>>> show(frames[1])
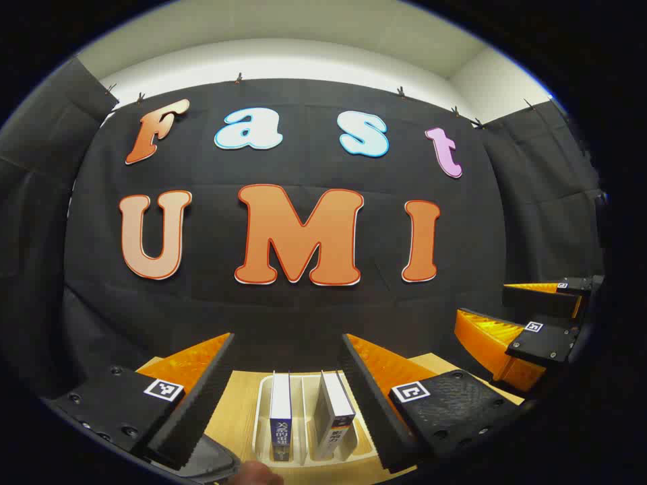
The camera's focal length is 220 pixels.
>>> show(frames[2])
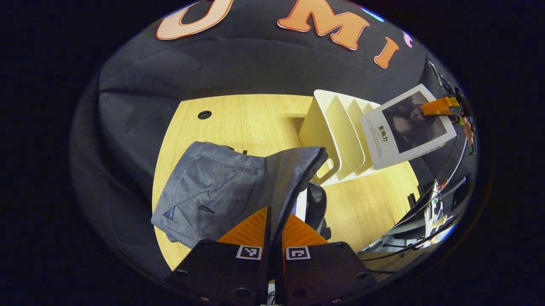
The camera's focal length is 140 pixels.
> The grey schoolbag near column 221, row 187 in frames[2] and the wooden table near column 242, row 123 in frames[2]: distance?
approximately 284 mm
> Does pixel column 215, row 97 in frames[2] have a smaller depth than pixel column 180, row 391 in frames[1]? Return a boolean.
false
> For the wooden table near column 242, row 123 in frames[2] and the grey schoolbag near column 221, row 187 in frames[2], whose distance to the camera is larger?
the wooden table
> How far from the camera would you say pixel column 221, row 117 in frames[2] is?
approximately 478 mm
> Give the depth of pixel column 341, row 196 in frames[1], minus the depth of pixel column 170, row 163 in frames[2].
348 mm
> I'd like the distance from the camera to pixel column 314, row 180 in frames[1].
approximately 678 mm
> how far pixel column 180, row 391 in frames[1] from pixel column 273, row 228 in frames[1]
approximately 600 mm
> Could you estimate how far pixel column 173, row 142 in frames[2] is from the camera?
approximately 383 mm
